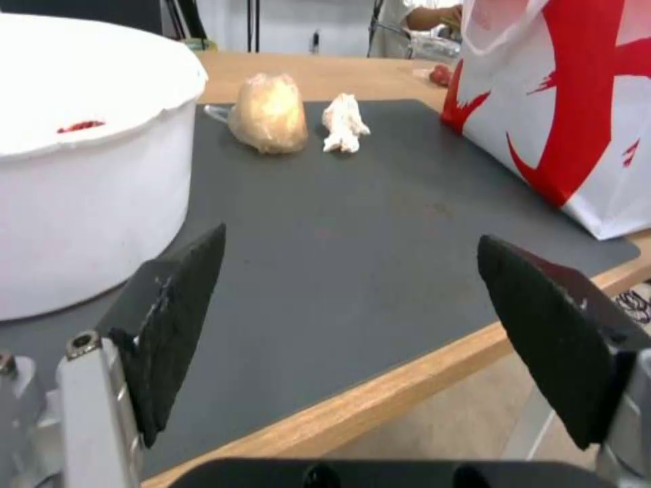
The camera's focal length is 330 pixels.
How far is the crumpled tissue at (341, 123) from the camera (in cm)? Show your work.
Physical size ≈ 5.4 cm
Endpoints: (322, 124), (363, 122)
Size in pixels = √((363 − 322)² + (124 − 122)²) = 41 px
Depth = focal length × physical size ÷ size in pixels = 330 × 5.4 ÷ 41 = 43.5 cm
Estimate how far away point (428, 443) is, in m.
1.005
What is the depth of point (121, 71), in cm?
30.4
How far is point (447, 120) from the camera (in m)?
0.554
